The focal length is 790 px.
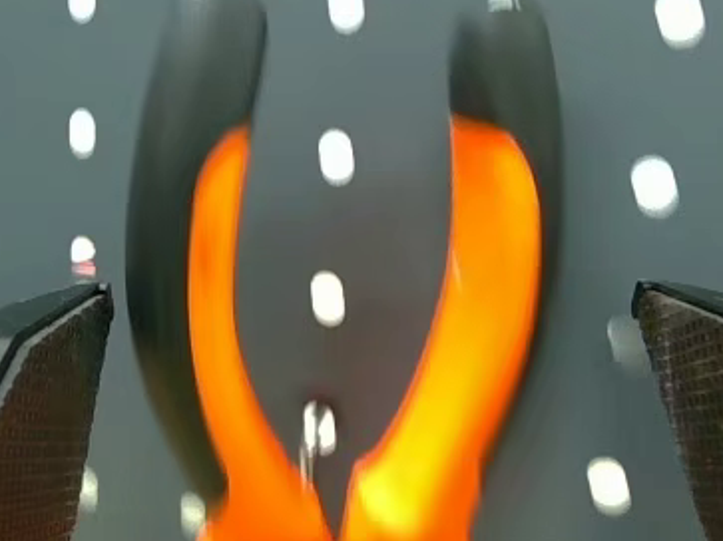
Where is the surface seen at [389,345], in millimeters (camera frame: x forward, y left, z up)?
(128, -4, -12)

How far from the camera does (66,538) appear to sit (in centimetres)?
8.2

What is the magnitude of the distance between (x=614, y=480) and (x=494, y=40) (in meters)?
0.068

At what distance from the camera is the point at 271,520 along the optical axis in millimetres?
105

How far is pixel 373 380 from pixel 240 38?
64mm

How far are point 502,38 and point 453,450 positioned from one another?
0.191 feet

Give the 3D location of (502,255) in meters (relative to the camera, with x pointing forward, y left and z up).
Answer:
(0.111, -0.019, 0.002)

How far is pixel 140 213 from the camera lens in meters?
0.087

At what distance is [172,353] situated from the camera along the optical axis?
91mm

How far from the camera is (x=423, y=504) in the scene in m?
0.113

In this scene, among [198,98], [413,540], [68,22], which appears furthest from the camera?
[68,22]

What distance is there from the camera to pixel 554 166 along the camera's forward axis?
0.114m

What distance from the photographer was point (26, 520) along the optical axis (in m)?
0.071

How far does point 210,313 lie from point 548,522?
0.068 metres

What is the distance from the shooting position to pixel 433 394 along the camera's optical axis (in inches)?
4.56

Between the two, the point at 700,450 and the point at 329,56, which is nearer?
the point at 700,450

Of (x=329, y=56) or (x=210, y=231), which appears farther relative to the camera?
(x=329, y=56)

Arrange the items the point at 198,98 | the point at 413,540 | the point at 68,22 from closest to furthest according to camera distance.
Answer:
the point at 198,98
the point at 413,540
the point at 68,22

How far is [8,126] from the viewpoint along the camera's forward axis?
0.141m

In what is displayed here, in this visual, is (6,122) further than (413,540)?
Yes

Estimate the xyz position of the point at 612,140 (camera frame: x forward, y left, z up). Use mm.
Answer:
(120, -37, 20)
